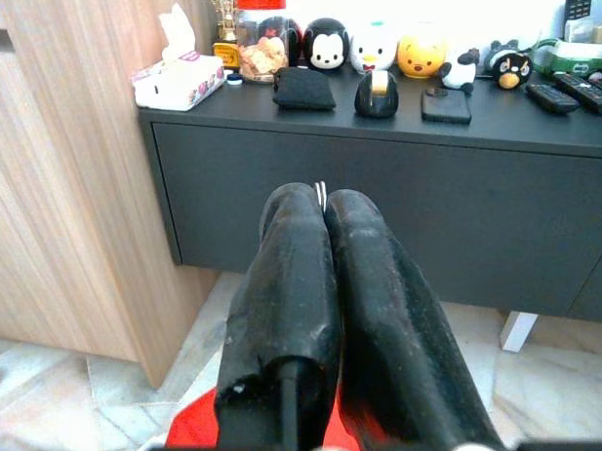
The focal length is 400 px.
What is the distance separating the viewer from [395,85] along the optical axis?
643 mm

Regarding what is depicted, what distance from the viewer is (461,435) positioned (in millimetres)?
56

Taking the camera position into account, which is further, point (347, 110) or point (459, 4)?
point (459, 4)

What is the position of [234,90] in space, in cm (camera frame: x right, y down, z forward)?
(-13.0, -26.4, 76.0)

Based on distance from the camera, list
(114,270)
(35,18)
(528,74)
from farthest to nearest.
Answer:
(528,74)
(114,270)
(35,18)

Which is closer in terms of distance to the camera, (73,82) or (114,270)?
(73,82)

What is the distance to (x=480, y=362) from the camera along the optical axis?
0.935 m

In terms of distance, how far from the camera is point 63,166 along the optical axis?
542 millimetres

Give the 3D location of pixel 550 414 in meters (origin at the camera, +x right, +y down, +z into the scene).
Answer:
(0.527, 0.400, 0.834)

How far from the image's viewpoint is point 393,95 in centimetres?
64.4

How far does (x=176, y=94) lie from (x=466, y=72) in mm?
547

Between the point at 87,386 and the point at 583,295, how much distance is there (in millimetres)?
1031

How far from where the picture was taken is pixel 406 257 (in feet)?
0.225

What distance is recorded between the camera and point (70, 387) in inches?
34.43

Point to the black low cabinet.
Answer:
(380,173)

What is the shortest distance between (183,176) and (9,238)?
30.4 cm

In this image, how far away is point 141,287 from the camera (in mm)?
752

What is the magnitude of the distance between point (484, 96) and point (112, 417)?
0.982 m
